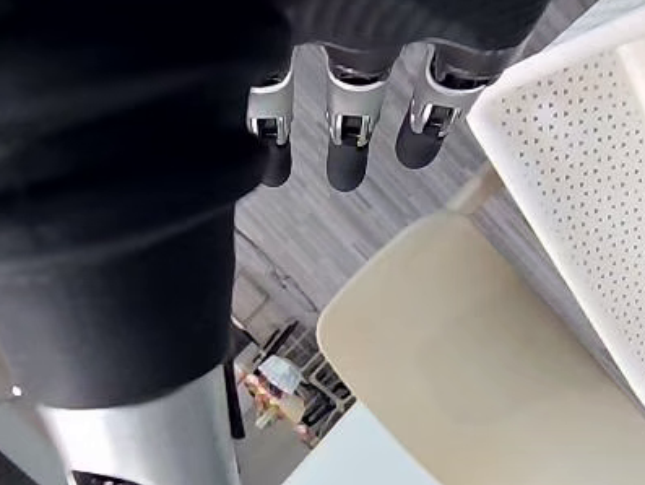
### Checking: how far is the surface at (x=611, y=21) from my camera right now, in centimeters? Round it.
Roughly 28 centimeters.

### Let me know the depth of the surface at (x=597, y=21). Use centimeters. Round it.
The camera is 30 centimeters from the surface at (x=597, y=21).

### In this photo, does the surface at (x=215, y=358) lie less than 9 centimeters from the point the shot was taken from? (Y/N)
Y

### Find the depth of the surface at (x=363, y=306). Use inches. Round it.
It's about 19 inches away.

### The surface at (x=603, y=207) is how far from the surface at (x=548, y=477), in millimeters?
~278 millimeters

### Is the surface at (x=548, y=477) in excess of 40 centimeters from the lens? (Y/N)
Y

